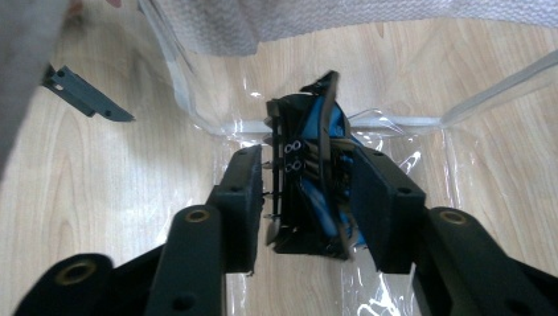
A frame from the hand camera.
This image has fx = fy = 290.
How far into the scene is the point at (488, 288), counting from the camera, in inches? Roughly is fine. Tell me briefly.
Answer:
The distance between the lens and the point at (488, 288) is 2 in.
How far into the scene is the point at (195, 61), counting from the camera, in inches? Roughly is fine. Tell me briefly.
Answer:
The distance between the lens and the point at (195, 61) is 10 in.
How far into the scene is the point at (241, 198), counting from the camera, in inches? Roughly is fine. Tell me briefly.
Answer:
The distance between the lens and the point at (241, 198) is 3 in.
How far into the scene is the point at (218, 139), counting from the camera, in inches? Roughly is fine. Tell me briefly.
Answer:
The distance between the lens and the point at (218, 139) is 9 in.
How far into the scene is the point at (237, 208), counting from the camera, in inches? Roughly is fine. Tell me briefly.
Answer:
The distance between the lens and the point at (237, 208) is 3 in.
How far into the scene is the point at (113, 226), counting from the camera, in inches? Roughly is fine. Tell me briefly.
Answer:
The distance between the lens and the point at (113, 226) is 9 in.
